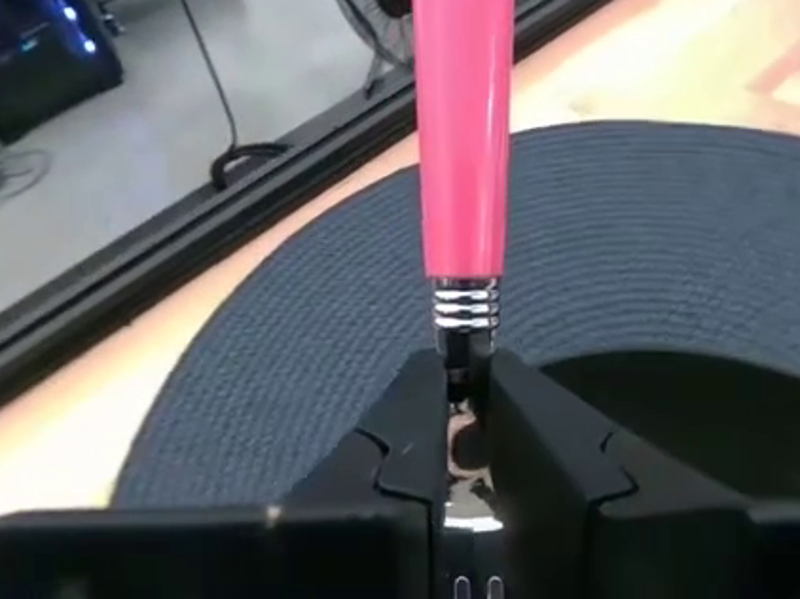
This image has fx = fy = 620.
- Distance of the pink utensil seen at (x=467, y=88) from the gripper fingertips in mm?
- The straight-line distance between the gripper tips and the pink utensil is 49 millimetres.
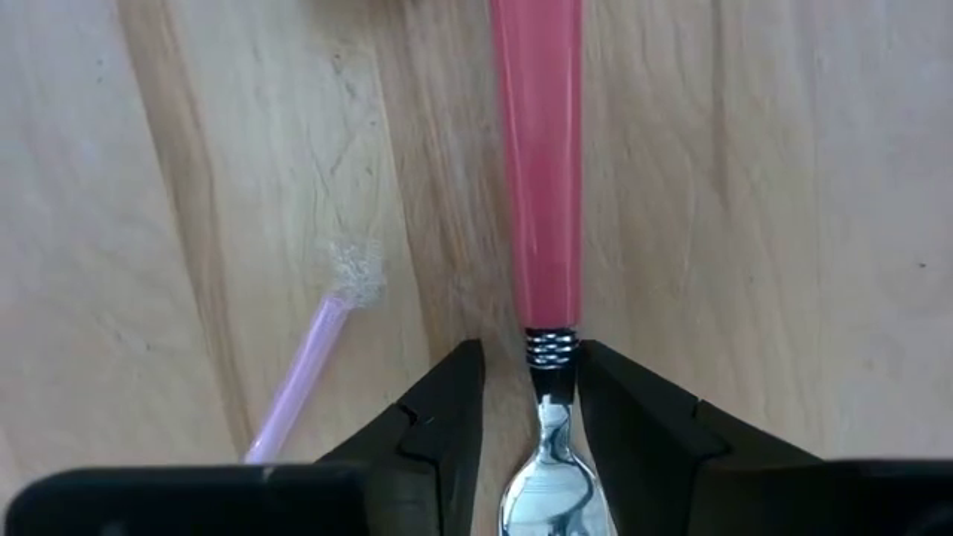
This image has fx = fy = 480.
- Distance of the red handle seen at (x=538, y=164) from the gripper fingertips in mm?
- The straight-line distance between the gripper tips and the red handle seen at (x=538, y=164) is 45 millimetres.
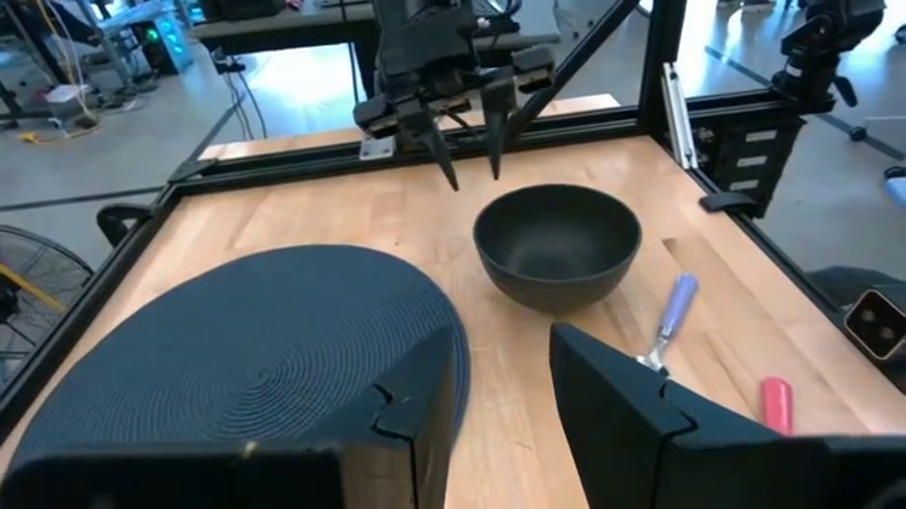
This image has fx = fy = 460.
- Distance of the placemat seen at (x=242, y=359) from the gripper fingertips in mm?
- The straight-line distance between the gripper tips and the placemat is 377 millimetres.
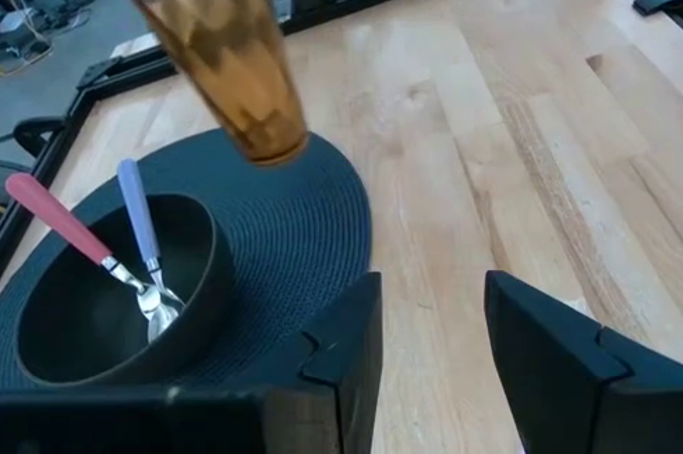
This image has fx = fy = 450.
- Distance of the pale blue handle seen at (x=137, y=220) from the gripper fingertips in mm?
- The straight-line distance between the gripper tips and the pale blue handle seen at (x=137, y=220) is 296 millimetres.
